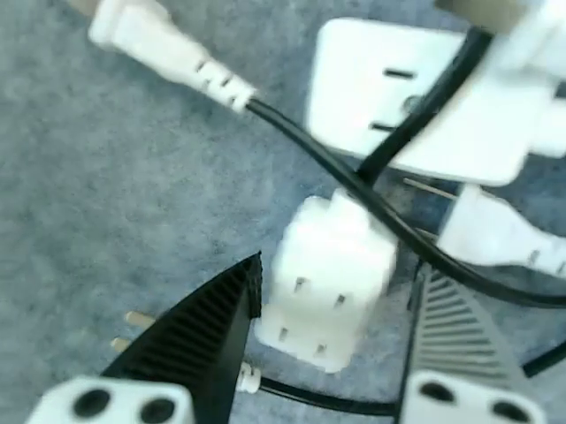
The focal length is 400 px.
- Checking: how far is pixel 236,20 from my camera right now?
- Roughly 12.6 cm.
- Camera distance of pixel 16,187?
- About 16.0 cm.
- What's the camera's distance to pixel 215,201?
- Maybe 14.7 cm.
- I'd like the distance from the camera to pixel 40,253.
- 16.9 cm or so.
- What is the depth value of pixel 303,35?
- The camera is 12.4 cm from pixel 303,35.
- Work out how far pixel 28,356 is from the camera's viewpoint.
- Depth: 19.1 cm.
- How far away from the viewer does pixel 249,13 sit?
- The camera is 12.5 cm from pixel 249,13.
